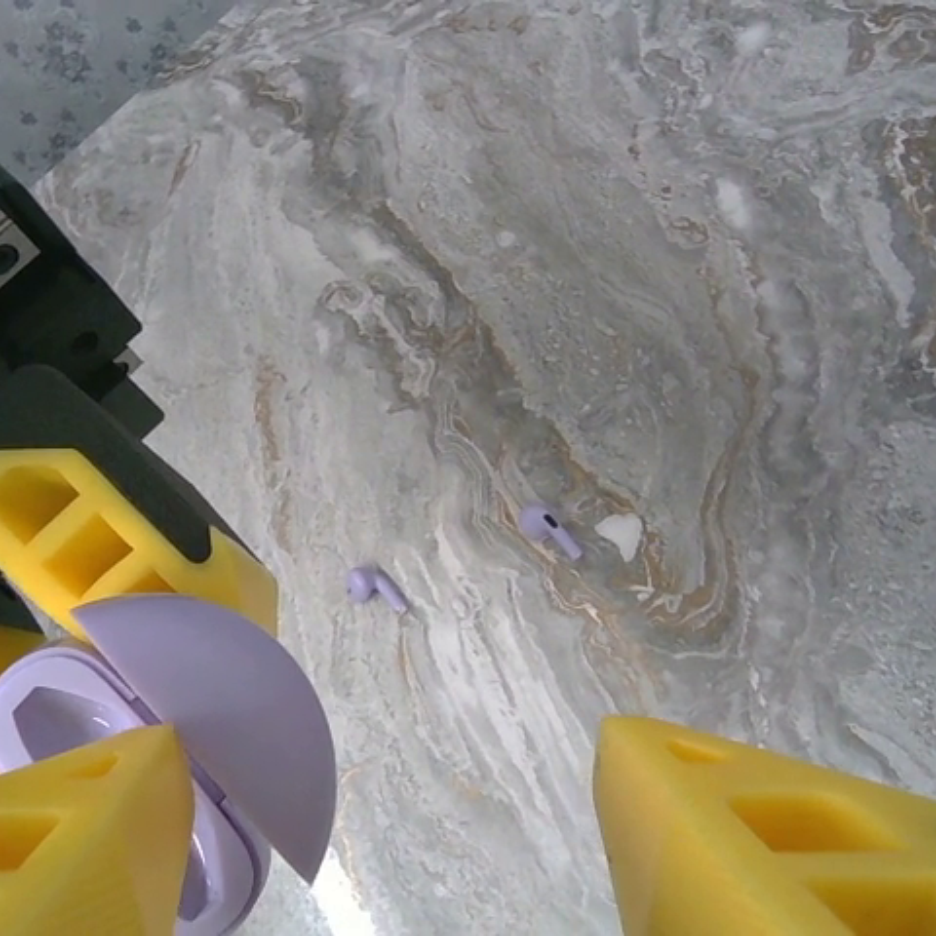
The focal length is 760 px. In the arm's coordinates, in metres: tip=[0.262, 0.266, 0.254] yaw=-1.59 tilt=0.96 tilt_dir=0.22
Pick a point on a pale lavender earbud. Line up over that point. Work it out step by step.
Pale lavender earbud: at (541, 525)
Spot straight below the gripper: (593, 818)
Offset right in the picture ≈ -0.007 m
Offset up in the picture ≈ 0.117 m
Picture right, in the arm's axes = (cos(yaw), sin(yaw)) = (cos(-1.59), sin(-1.59)) = (-0.019, -1.000)
Picture up, in the arm's axes = (-sin(yaw), cos(yaw)) = (1.000, -0.019)
Move = offset right × picture right + offset up × picture up = -0.007 × (-0.019, -1.000) + 0.117 × (1.000, -0.019) = (0.117, 0.005) m
Goal = tip + move = (0.262, 0.266) + (0.117, 0.005) = (0.379, 0.271) m
Length of the move = √(0.117² + 0.005²) = 0.117 m
Already lined up (within 0.02 m)? 0.117 ≥ 0.02, so no
